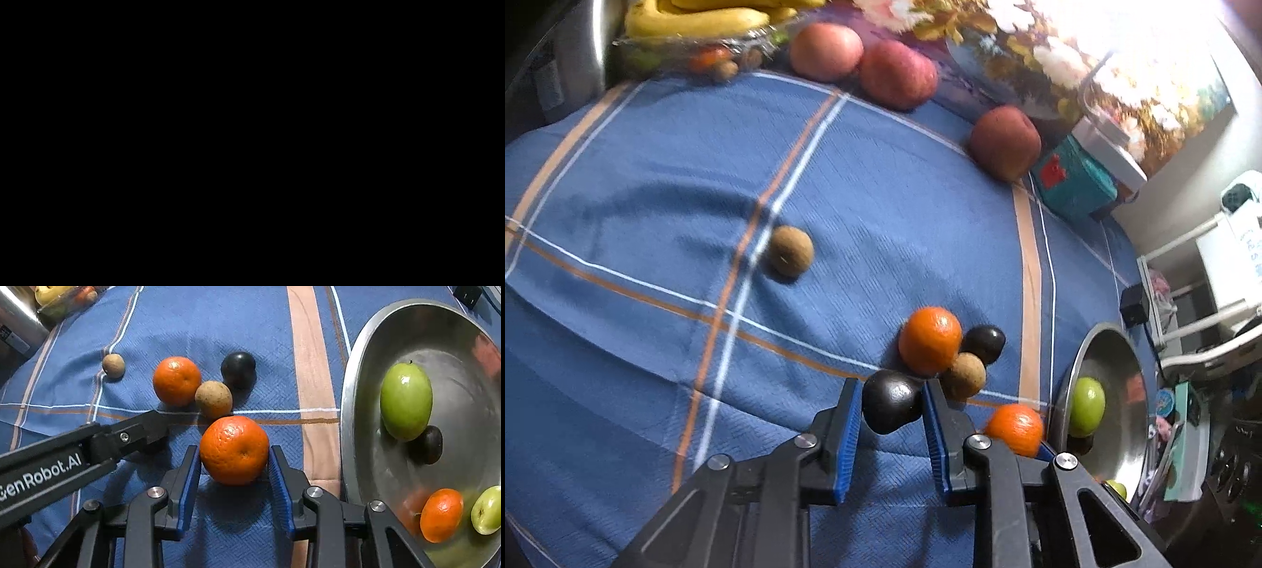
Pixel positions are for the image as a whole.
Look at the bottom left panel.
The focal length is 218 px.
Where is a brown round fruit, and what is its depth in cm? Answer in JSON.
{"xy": [214, 399], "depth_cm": 14.2}
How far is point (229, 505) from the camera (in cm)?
13.0
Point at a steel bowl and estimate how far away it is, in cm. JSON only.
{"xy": [350, 379], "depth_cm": 11.3}
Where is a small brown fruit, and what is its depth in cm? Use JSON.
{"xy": [113, 366], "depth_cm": 19.0}
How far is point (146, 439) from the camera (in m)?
0.122
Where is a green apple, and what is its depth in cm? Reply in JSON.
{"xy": [406, 400], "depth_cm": 9.7}
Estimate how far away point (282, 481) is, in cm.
8.9
